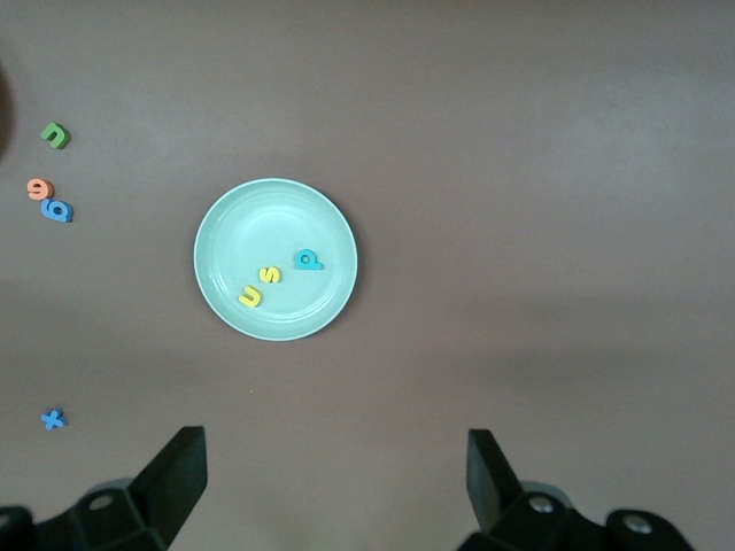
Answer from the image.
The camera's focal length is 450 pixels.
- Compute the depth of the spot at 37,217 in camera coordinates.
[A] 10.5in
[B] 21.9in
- [B]
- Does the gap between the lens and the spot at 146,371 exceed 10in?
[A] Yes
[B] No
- [A]
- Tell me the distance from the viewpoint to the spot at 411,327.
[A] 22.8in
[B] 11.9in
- [A]
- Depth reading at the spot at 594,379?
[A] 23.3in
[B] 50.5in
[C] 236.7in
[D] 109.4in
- [A]
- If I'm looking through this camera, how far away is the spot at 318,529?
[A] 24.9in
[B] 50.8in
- [A]
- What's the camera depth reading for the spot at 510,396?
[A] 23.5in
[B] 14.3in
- [A]
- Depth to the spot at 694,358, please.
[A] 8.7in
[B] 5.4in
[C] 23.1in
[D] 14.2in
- [C]
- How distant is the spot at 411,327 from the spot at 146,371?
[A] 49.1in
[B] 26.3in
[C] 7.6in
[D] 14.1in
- [D]
